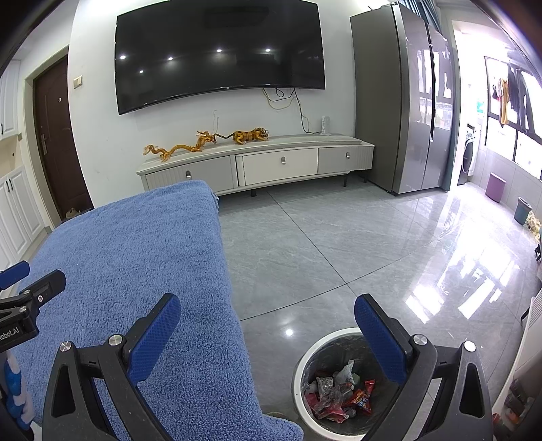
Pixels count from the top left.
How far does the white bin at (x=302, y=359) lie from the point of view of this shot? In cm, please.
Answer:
34.9 centimeters
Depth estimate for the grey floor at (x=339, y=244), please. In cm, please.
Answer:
106.1 centimeters
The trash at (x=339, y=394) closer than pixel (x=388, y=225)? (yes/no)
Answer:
yes
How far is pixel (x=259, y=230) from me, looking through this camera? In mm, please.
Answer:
1200 millimeters
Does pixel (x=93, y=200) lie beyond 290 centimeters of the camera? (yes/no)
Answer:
no
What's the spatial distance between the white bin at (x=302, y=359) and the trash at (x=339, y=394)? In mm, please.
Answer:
155 millimeters
